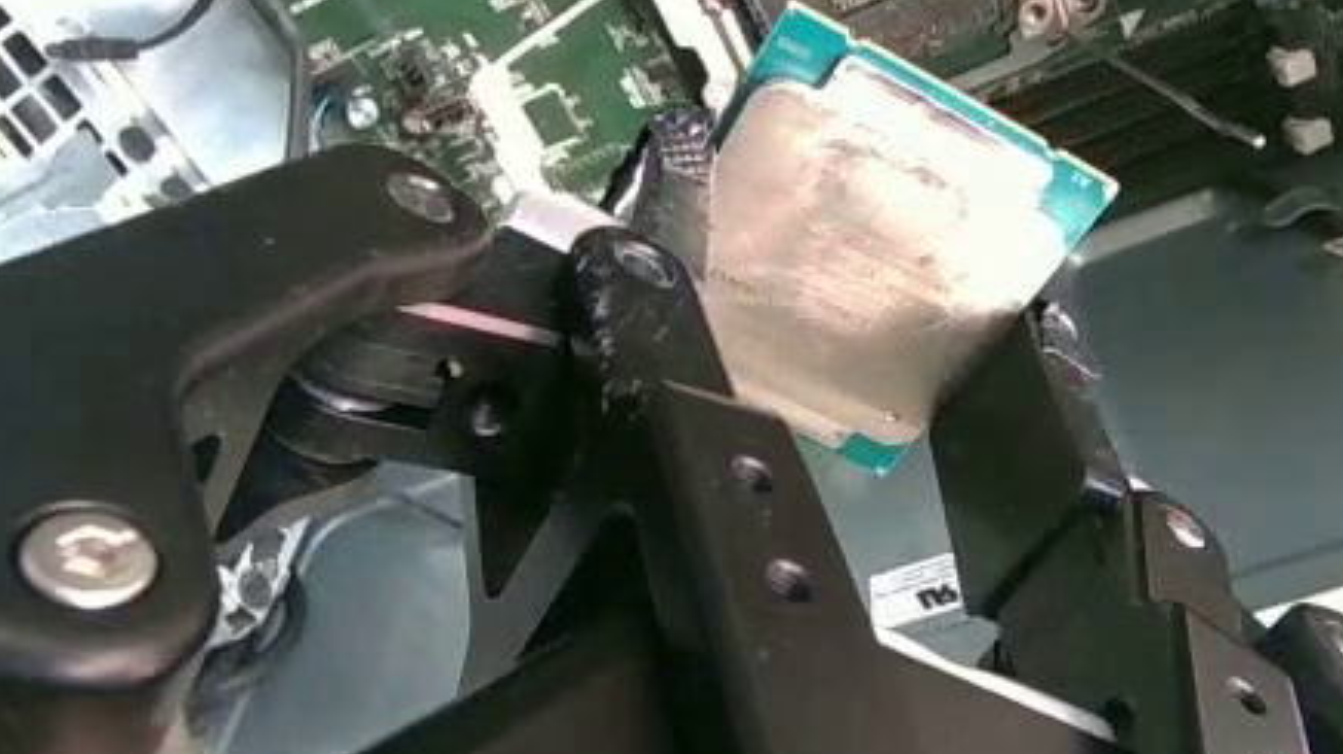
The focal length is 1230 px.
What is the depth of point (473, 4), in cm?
30.4
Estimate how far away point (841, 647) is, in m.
0.076
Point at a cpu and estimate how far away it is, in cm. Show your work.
Position in the image: (884, 279)
Endpoints: (710, 164), (999, 329)
Size in the image = √((999 - 710)² + (329 - 164)²) = 333 px
True size ≈ 3.9 cm
Distance = focal length × true size / size in the image = 1230 × 3.9 / 333 = 14.4 cm
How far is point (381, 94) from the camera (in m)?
0.319
